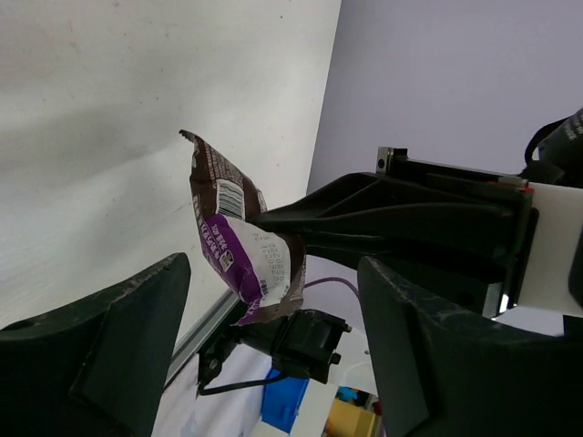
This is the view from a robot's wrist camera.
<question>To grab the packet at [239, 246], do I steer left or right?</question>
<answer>Left.</answer>
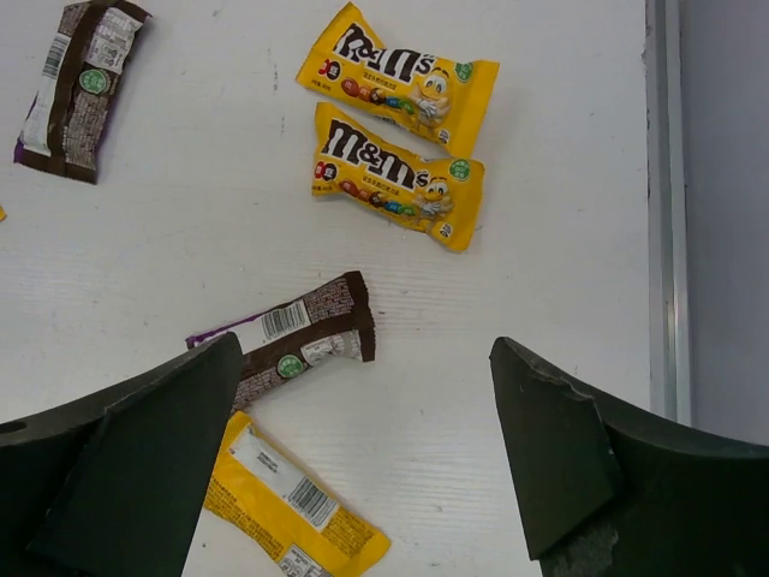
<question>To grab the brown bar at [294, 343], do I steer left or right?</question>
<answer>Left.</answer>
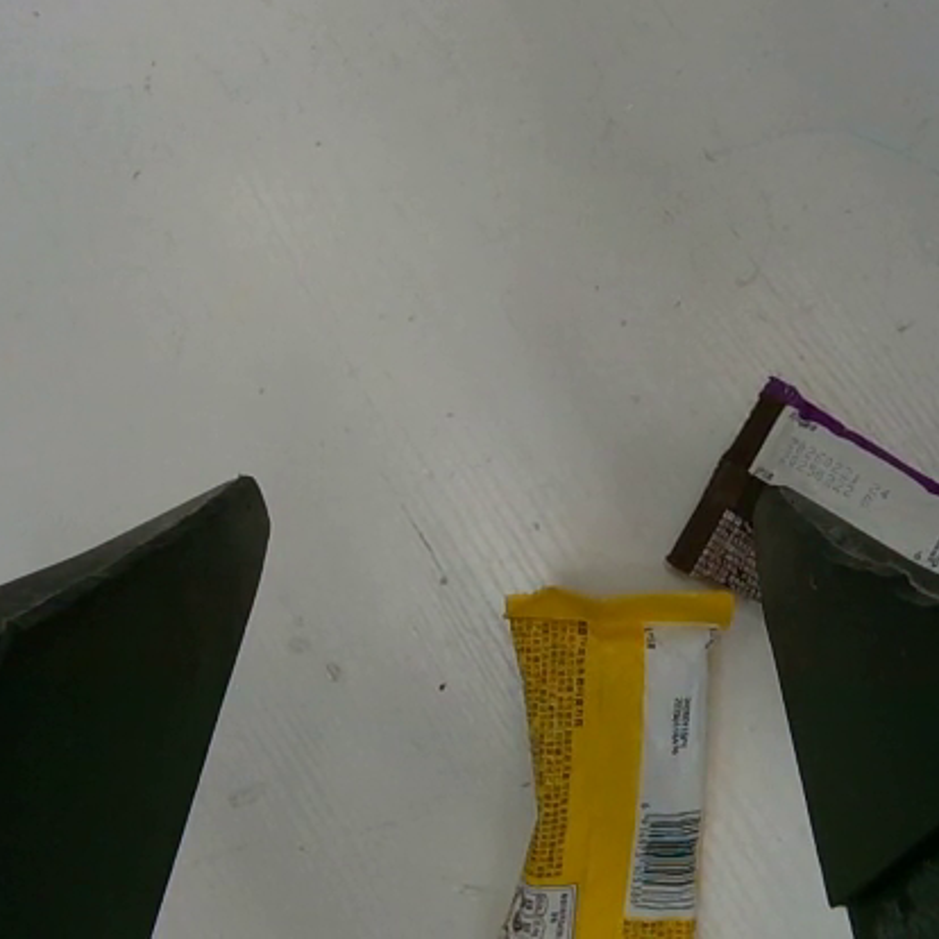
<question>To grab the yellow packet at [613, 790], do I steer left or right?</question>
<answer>Right.</answer>
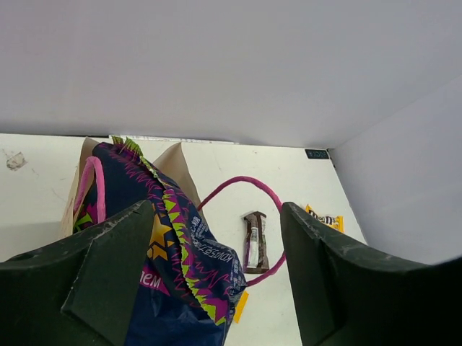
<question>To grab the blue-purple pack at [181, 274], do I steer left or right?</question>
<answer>Left.</answer>
